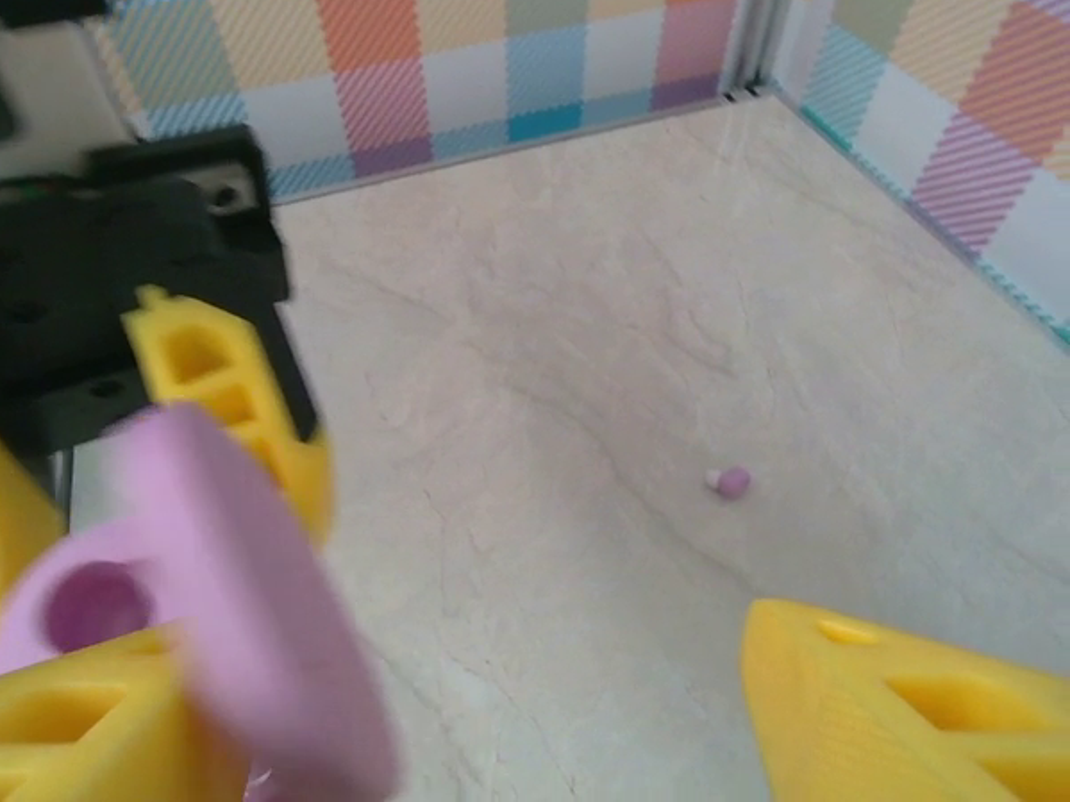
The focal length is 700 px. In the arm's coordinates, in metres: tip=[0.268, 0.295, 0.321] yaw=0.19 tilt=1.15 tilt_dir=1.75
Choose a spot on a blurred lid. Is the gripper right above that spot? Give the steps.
Blurred lid: at (233, 588)
Spot straight below the gripper: below the image
Error right in the image: about -0.027 m
Error up in the image: about -0.004 m
Image right, in the arm's axes = (cos(yaw), sin(yaw)) = (cos(0.19), sin(0.19)) = (0.982, 0.189)
Image up, in the arm's axes = (-sin(yaw), cos(yaw)) = (-0.189, 0.982)
Move = error right * image right + error up * image up = -0.027 * (0.982, 0.189) + (-0.004) * (-0.189, 0.982) = (-0.026, -0.009) m
New position = tip + move = (0.268, 0.295) + (-0.026, -0.009) = (0.242, 0.286) m
Distance to move = sqrt((-0.026)^2 + (-0.009)^2) = 0.028 m
Lined up (within 0.02 m)? 0.028 >= 0.02, so no
